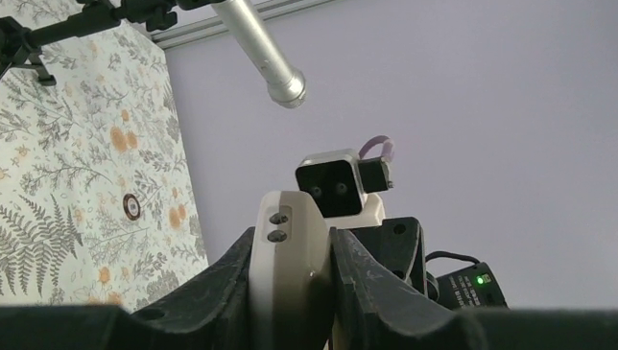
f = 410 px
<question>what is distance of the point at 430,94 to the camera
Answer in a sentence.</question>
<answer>The z-distance from the camera to the point at 430,94 is 83.1 cm.</answer>
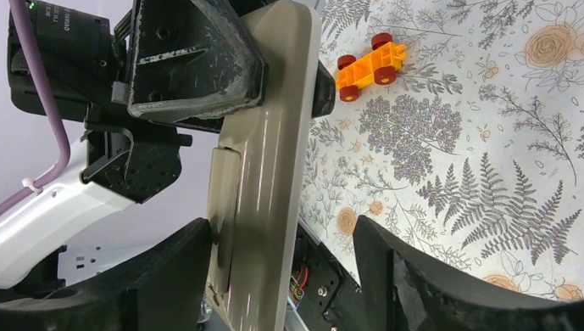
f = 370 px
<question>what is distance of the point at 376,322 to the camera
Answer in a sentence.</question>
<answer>The z-distance from the camera to the point at 376,322 is 11.5 cm.</answer>
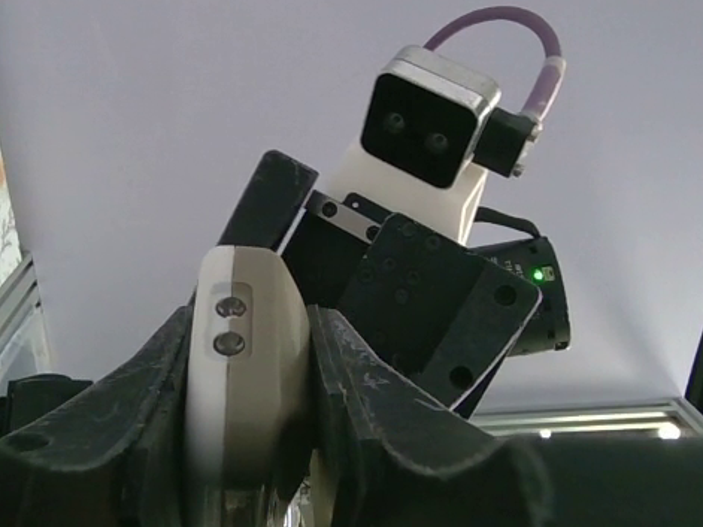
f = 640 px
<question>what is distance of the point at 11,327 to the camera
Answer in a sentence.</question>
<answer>The z-distance from the camera to the point at 11,327 is 73.0 cm.</answer>
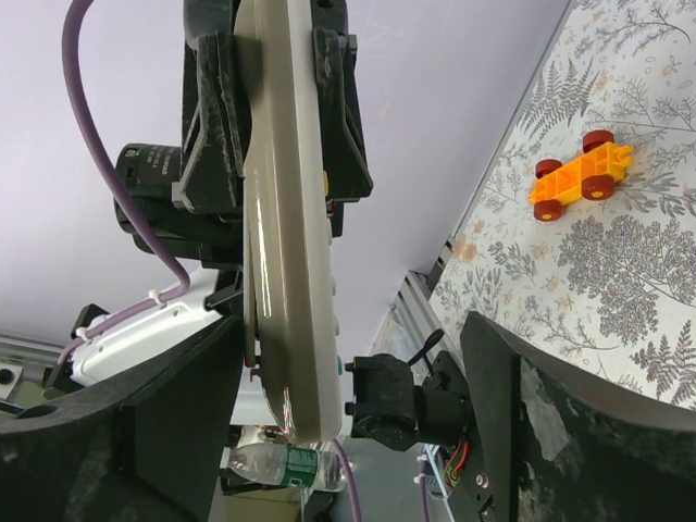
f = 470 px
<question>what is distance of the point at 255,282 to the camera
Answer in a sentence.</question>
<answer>The z-distance from the camera to the point at 255,282 is 13.9 cm.</answer>
